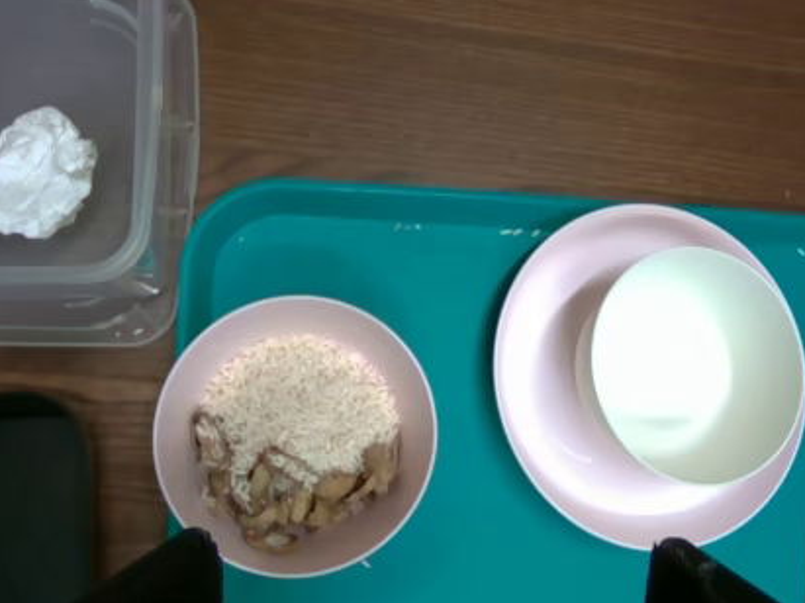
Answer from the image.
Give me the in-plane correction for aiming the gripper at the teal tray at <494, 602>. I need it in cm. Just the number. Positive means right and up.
(3.0, -19.4)
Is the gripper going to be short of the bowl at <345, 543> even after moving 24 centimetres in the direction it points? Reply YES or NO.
NO.
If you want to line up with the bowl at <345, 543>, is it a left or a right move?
left
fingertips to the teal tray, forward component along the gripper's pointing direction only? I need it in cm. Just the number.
16.4
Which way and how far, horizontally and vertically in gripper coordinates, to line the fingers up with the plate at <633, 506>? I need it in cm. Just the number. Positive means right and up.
(10.6, -16.0)
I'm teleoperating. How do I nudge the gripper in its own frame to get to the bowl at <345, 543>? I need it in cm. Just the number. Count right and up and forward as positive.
(-4.0, -13.4, 14.3)
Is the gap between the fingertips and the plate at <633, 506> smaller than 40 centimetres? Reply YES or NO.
YES.
